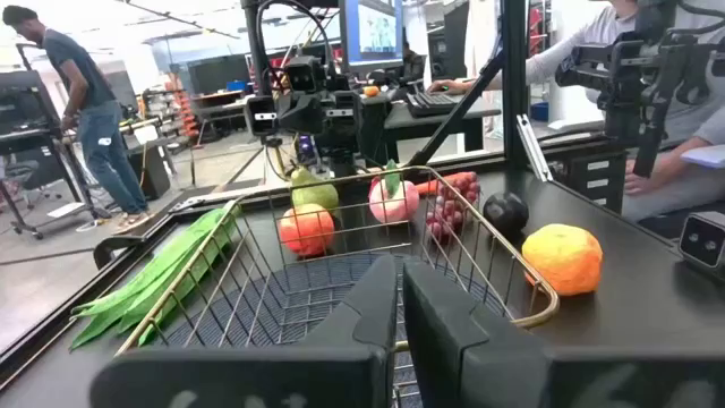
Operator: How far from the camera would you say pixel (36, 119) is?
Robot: It's 3.02m away.
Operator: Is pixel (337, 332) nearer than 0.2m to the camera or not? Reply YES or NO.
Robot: YES
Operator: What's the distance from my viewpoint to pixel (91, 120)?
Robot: 2.55m from the camera.
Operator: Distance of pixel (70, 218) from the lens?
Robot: I'd say 3.07m.
